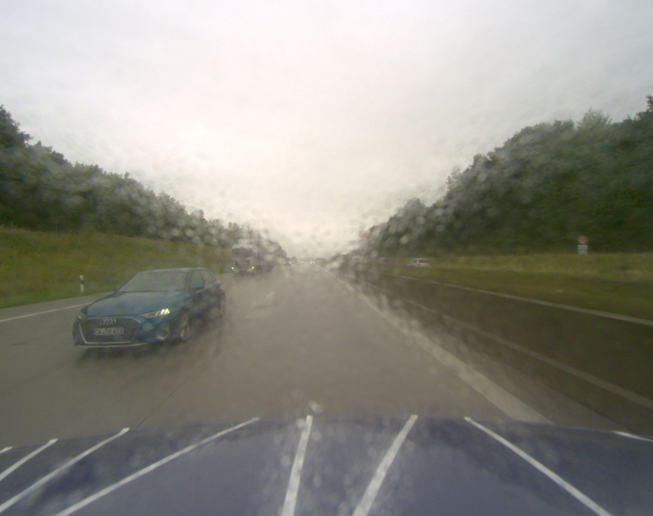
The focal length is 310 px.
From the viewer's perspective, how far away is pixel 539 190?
54669mm

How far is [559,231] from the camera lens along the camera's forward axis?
49.5m

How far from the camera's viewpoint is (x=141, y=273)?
27.6 meters

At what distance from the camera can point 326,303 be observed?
11.2 meters

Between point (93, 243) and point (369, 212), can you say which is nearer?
point (369, 212)

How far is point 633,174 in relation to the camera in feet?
137

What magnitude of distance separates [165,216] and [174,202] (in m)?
6.84

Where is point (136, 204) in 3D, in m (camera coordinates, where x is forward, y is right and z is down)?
(59.42, -38.15, -10.57)

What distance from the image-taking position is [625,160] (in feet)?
135

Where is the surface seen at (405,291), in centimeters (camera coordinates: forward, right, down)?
(925, 230, 99)

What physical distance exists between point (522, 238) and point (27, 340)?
222 feet

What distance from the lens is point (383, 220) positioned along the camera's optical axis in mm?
26001

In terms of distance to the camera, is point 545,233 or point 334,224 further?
point 545,233

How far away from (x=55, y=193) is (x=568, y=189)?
2809 inches

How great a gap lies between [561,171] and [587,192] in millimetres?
6029

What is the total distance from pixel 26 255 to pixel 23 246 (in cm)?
185

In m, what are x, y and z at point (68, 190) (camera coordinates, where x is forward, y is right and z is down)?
(38.94, -34.31, -8.86)

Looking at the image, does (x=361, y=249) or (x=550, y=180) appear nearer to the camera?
(x=361, y=249)

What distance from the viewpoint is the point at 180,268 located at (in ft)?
121

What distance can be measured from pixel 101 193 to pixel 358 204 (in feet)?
167

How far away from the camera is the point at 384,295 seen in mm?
11538

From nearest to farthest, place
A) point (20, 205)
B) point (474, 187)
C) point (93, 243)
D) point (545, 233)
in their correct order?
1. point (93, 243)
2. point (20, 205)
3. point (545, 233)
4. point (474, 187)

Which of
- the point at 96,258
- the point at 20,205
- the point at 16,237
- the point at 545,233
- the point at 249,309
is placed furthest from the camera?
the point at 545,233
